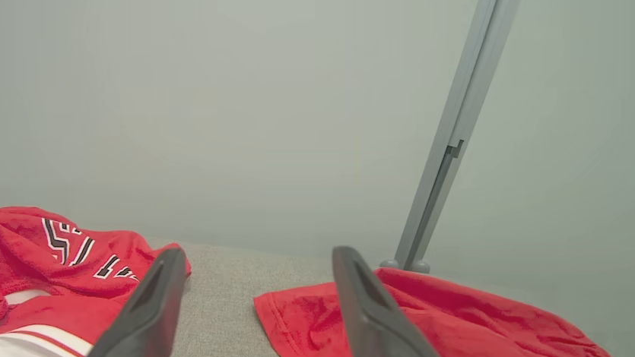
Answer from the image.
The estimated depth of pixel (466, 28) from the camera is 0.687 m.
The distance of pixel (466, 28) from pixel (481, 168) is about 0.252 m.
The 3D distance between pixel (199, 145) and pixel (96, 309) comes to 0.470 m.
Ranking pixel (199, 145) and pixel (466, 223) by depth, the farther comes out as pixel (466, 223).
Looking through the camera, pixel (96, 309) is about 0.237 m away.
